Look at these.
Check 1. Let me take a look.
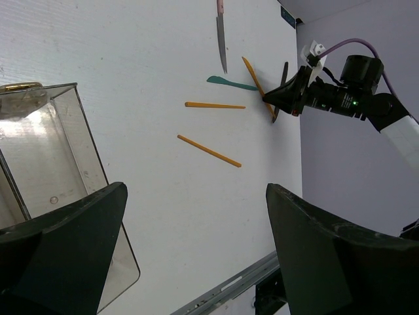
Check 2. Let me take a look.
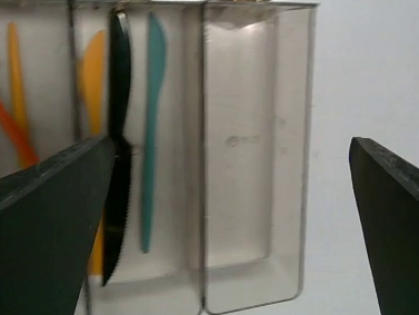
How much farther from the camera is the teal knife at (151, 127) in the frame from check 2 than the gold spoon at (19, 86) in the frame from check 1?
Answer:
12.1 centimetres
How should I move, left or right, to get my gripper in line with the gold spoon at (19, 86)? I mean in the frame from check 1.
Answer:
Left
